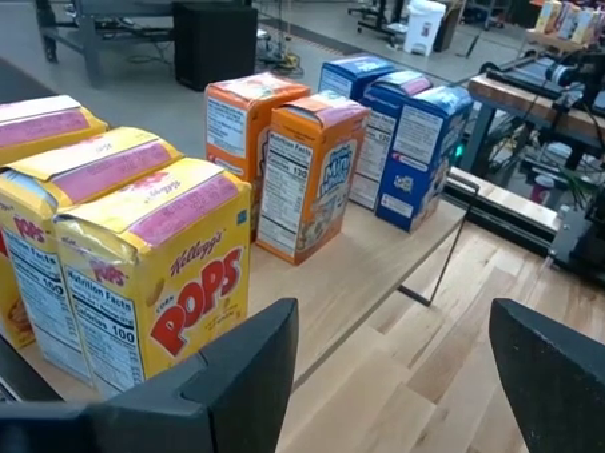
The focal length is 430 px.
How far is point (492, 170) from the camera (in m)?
2.546
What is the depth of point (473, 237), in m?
0.728
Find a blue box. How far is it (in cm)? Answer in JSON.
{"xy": [436, 111], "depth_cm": 35.8}
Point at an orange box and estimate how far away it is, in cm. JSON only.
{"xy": [321, 120], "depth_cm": 28.5}
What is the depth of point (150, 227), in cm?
16.6
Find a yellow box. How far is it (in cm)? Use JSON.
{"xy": [154, 239], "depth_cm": 16.4}
